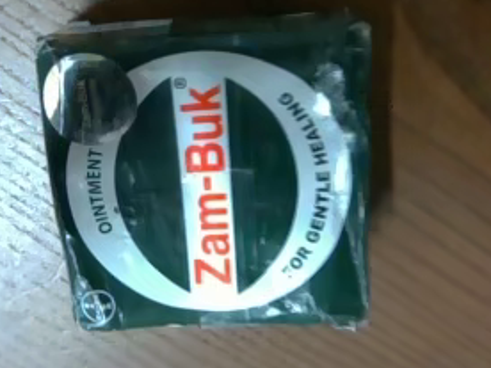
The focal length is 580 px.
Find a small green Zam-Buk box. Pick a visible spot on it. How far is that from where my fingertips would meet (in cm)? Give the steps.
Where the fingertips would meet: at (194, 333), depth: about 9.5 cm
Small green Zam-Buk box: at (207, 112), depth: about 10.8 cm
Forward = object depth - fingertip depth = 10.8 - 9.5 = 1.3 cm
Right of the fingertips: about 0.2 cm
Down from the fingertips: about -3.6 cm
Total distance = sqrt(forward^2 + right^2 + down^2) = sqrt(1.3^2 + 0.2^2 + (-3.6)^2) = 3.8 cm
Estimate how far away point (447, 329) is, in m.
0.150
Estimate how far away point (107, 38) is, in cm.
10.9
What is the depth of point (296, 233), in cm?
11.4
